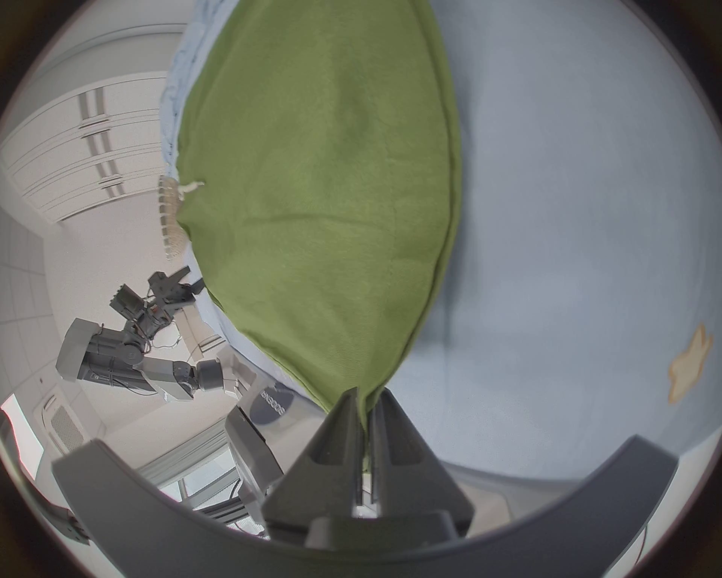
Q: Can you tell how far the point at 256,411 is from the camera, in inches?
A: 9.1 in.
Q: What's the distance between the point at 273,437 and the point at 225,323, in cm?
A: 30.0 cm.
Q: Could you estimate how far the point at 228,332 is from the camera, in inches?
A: 15.6 in.
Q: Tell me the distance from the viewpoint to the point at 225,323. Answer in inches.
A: 15.2 in.
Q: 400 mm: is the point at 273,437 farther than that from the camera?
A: No.
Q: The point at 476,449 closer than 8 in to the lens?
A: Yes.
